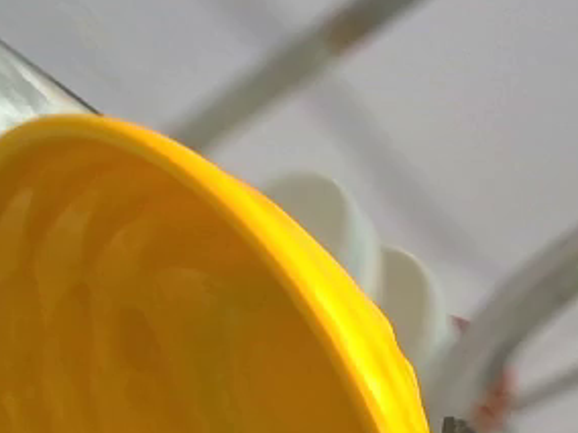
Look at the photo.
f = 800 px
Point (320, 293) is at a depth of 10 cm.
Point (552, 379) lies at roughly 67 cm from the camera.
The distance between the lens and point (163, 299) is 17 cm.
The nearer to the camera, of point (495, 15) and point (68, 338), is point (68, 338).
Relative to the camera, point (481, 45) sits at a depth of 57 cm.
